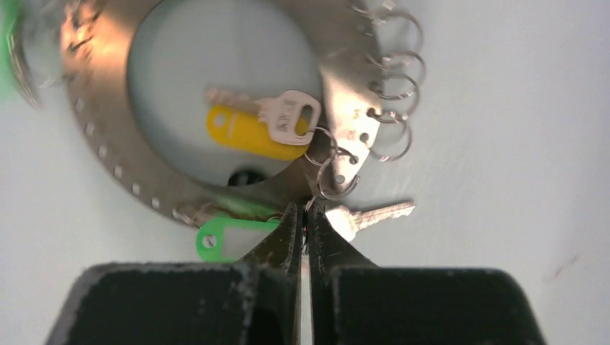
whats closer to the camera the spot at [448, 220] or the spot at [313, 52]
spot at [313, 52]

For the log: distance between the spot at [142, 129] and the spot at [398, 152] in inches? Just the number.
5.0

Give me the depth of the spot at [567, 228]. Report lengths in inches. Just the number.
6.6

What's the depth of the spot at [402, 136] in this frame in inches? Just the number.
5.9

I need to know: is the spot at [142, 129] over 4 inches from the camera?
Yes.

